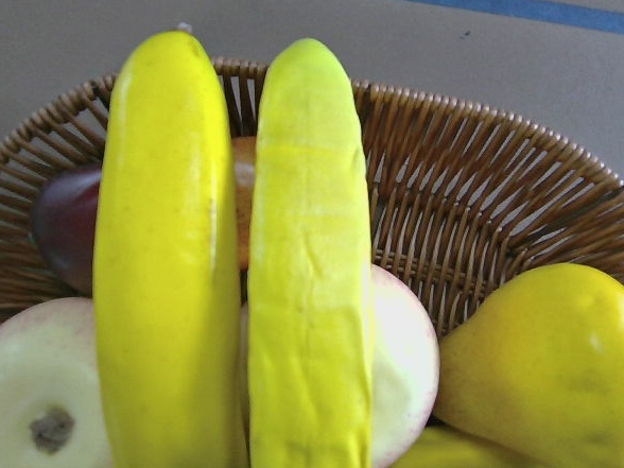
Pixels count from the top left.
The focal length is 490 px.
(1) Could you work out the distance between point (172,14) and point (33,450)? Report lengths in inches. A rough figure will do. Say it as you would aloud.
Solution: Eight inches
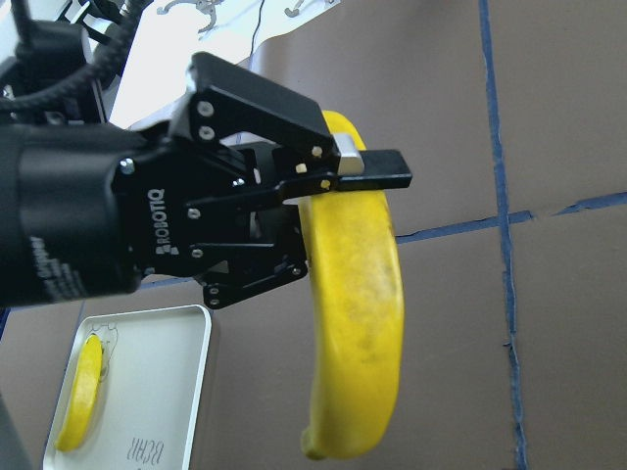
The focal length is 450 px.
(2) Could you work out the distance between point (414,419) and point (263,253)? Report lengths in inches. A rough figure will do. Say it as you would aloud.
Solution: Eleven inches
